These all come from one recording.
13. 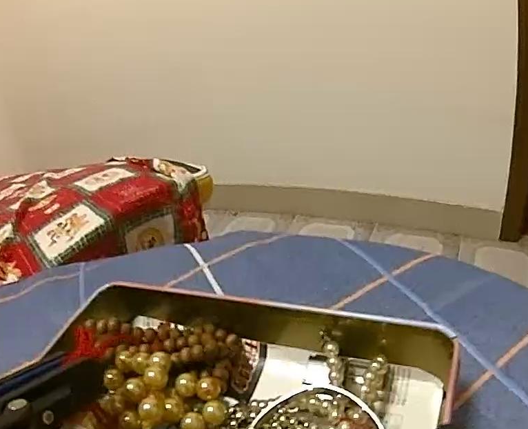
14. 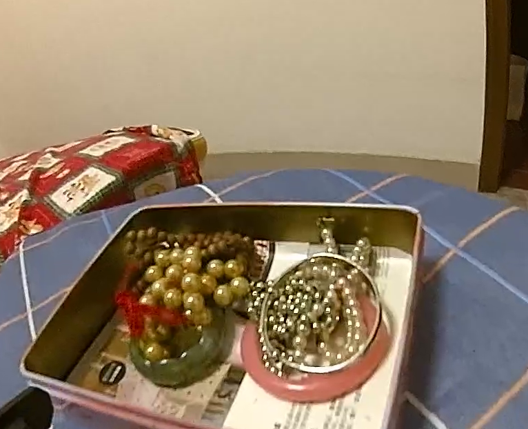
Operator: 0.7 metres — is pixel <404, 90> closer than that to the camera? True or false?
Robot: false
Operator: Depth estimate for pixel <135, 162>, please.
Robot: 0.534 metres
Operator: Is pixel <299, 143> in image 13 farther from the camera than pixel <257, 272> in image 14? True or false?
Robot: true
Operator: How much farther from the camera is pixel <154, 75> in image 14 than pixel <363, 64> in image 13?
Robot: 0.352 metres
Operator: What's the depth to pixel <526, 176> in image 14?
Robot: 1.355 metres
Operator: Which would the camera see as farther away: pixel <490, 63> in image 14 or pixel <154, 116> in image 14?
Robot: pixel <154, 116> in image 14
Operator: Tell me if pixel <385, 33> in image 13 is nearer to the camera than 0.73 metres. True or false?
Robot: false
